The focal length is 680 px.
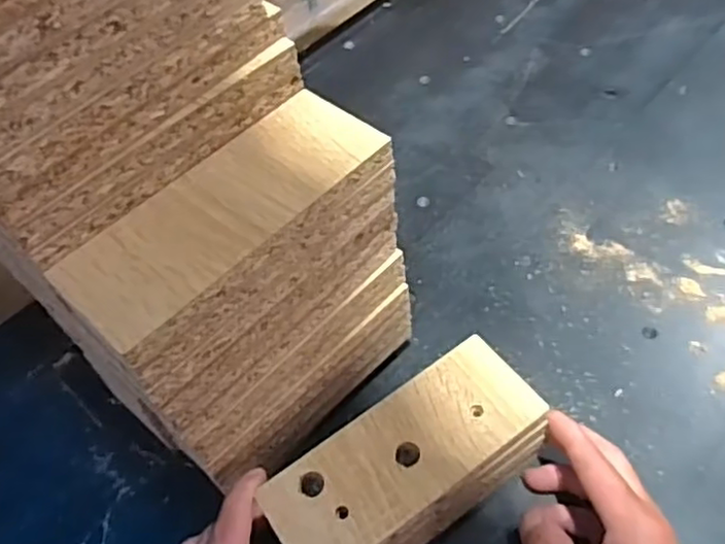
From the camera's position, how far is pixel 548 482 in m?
0.417

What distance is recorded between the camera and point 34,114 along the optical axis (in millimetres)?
272

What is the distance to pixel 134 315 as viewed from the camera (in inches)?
11.50

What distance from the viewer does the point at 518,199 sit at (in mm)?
575

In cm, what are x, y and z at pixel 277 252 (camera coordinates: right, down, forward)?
(-4.0, -0.9, 32.3)

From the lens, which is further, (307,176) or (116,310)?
(307,176)

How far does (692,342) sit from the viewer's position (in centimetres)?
47.6

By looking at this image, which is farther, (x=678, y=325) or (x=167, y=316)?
(x=678, y=325)

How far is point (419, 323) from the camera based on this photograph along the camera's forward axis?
51.2 centimetres

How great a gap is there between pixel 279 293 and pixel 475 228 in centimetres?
26.2

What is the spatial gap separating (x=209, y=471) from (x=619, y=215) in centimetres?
37.6

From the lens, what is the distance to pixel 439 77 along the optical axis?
68.5 cm

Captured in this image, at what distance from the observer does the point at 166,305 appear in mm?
294

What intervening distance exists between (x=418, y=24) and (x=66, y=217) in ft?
1.758

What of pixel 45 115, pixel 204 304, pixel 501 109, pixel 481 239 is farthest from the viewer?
pixel 501 109

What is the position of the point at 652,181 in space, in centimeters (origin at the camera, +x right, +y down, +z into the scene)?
(24.6, -7.7, 57.3)

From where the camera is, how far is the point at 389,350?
47.2 centimetres

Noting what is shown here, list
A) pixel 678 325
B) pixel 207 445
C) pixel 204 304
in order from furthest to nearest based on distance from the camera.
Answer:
pixel 678 325, pixel 207 445, pixel 204 304

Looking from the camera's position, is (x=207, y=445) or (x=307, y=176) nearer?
(x=307, y=176)

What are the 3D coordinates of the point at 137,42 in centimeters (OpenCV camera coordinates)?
(-9.6, -9.8, 29.1)

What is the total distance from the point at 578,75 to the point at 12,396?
1.872 ft

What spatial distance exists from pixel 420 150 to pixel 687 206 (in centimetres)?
23.4

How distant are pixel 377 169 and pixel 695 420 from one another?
275 mm
